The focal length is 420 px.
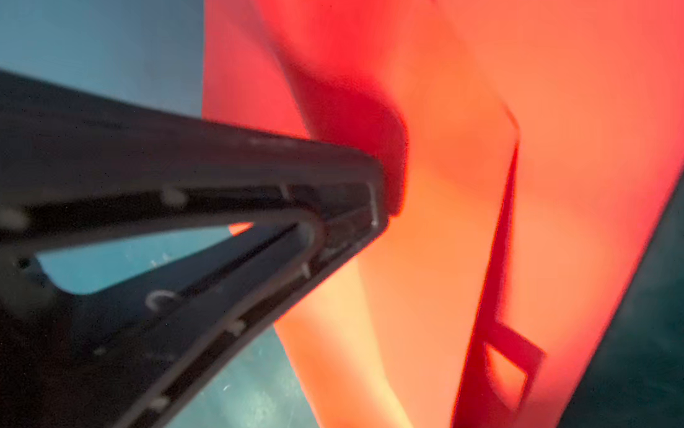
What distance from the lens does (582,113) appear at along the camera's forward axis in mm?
51

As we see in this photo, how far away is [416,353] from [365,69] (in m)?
0.055

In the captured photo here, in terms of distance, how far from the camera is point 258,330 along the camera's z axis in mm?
76

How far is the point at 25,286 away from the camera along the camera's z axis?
0.261 feet

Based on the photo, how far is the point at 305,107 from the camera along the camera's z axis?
0.090 meters

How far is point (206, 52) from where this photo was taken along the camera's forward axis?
109 mm

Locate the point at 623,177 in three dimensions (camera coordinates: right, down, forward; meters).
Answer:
(0.038, -0.005, 0.050)

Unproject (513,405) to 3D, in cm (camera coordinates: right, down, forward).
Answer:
(3.4, 3.5, 7.5)

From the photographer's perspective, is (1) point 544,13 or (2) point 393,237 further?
(2) point 393,237

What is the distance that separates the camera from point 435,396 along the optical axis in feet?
0.288

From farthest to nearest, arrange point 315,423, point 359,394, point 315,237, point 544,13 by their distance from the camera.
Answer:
1. point 315,423
2. point 359,394
3. point 315,237
4. point 544,13

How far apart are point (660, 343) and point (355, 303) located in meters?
0.062

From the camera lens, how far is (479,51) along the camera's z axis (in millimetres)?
59

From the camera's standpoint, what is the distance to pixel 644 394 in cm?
5.7

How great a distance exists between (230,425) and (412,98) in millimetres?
159

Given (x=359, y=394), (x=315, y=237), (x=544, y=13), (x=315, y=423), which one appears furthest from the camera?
(x=315, y=423)

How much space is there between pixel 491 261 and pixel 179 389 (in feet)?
0.179

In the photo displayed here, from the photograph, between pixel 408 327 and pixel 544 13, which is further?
pixel 408 327

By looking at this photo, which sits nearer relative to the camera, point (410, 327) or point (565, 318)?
point (565, 318)

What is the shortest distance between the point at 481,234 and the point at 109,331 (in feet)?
0.210

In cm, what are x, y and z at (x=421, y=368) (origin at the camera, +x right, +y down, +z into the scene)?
(1.8, 3.2, 8.8)

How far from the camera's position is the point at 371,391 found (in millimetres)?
104

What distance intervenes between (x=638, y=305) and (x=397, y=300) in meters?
0.047
